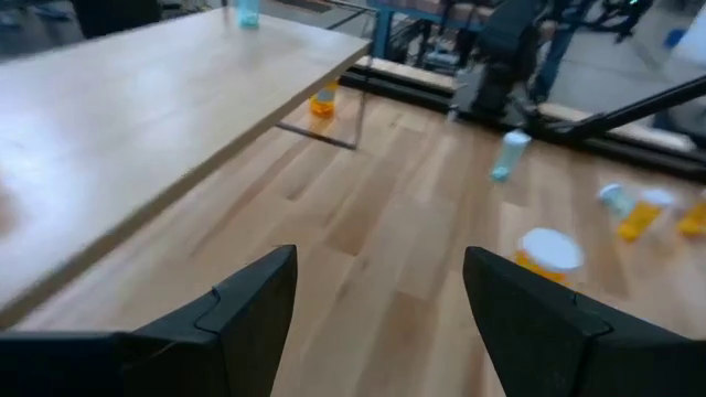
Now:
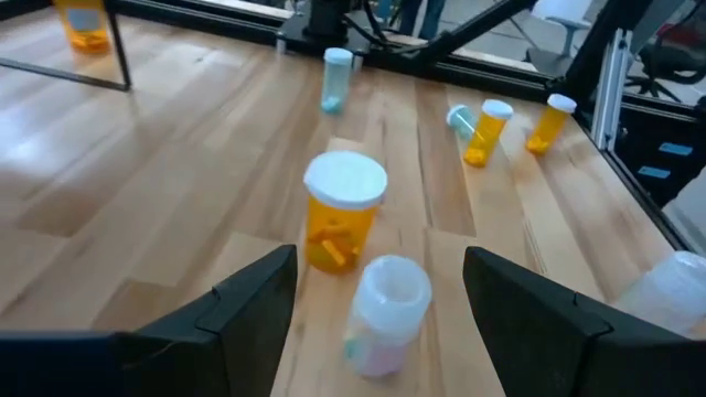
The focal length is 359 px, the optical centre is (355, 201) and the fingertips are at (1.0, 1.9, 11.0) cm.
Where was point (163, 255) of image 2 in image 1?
[412, 277]
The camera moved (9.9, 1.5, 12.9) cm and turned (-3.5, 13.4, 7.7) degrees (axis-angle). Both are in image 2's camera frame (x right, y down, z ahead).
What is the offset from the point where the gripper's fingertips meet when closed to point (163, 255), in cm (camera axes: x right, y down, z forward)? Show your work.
In image 1: (412, 277)
Lens distortion: small
Without the rotation = (412, 277) rotated by (3.5, -13.4, -7.7) degrees = (336, 251)
Disparity in x = 336 - 163 = 173 px
Pixels from centre = 336 - 355 = -19 px
Depth = (focal length · move right - pixels from centre · move ahead) / disparity = (359 · 9.9 - (-19) · 12.9) / 173 = (3554.1 - (-245.1)) / 173 = 3799.2 / 173 = 22.0 cm
Right of the camera = (x - centre x) · depth / focal length = (163 - 355) · 22.0 / 359 = -11.8 cm
Down from the camera = (y - centre y) · depth / focal length = (255 - 201) · 22.0 / 359 = 3.3 cm
Offset = (right, down, depth) - fingertips = (-11.8, 3.3, 22.0) - (1.0, 1.9, 11.0) = (-12.8, 1.4, 11.0) cm
Between the fingers? no
